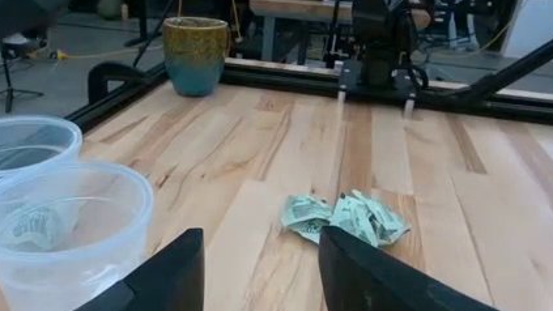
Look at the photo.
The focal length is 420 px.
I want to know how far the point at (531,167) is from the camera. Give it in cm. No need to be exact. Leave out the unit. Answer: 55
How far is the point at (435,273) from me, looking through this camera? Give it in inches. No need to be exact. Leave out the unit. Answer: 14
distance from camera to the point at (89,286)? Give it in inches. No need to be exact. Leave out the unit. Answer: 8
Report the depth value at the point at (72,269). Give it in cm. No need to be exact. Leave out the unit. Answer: 20
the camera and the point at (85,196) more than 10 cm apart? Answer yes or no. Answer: yes
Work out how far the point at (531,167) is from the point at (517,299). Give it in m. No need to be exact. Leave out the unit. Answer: 0.27
